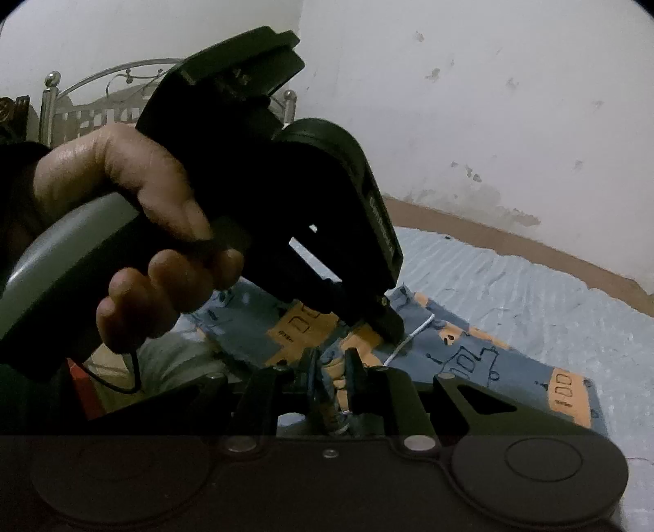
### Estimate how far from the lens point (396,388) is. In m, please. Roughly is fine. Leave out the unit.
0.08

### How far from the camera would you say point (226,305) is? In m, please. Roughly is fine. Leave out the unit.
0.25

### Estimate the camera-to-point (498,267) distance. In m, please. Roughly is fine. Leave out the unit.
0.51

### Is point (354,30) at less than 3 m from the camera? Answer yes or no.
yes

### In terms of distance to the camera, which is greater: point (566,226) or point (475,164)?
point (475,164)

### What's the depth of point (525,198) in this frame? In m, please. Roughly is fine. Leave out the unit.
1.16

